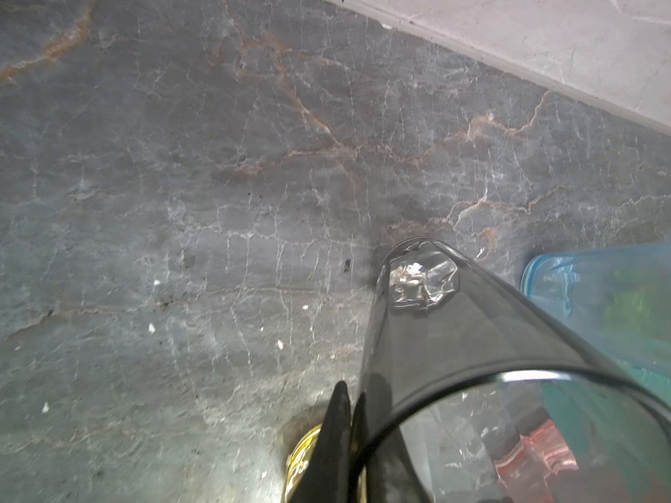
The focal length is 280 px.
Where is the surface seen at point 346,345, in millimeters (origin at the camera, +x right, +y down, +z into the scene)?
(9, 60, 198)

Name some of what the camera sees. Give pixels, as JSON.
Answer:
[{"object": "smoky grey tumbler", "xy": [460, 340]}]

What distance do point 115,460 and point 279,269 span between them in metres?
0.128

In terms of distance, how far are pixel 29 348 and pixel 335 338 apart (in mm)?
161

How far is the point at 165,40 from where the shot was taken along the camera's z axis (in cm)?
17.4

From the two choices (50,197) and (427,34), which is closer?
(50,197)

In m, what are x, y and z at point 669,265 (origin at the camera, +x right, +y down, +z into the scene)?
(0.185, 0.008, 0.140)

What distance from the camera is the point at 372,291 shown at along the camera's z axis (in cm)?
20.2

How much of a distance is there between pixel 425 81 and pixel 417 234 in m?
0.112

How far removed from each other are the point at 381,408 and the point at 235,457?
147 millimetres

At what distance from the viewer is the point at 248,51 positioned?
0.602 feet

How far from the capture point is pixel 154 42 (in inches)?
6.80

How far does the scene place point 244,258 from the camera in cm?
18.4

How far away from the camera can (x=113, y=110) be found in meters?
0.169

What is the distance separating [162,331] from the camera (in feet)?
0.575

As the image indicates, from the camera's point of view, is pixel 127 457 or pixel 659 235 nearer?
pixel 127 457

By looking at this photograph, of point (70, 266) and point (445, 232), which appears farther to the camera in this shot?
point (445, 232)

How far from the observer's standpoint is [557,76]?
241mm
